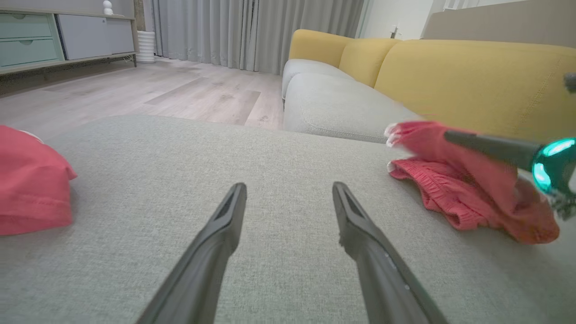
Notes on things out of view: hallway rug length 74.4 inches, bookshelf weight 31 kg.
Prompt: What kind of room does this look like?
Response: A living room

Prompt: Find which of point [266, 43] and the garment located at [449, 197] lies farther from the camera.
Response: Point [266, 43]

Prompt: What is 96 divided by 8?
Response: 96 divided by 8 is 12.

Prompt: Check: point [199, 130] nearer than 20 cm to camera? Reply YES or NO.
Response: NO

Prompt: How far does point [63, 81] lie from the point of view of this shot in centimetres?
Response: 164 cm

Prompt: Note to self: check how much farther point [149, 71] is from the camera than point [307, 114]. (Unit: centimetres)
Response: 165 cm

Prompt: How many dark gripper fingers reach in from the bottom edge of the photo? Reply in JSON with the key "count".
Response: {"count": 2}

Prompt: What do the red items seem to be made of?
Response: Soft fabric

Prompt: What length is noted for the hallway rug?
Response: The hallway rug's length is noted as 74.4 inches.

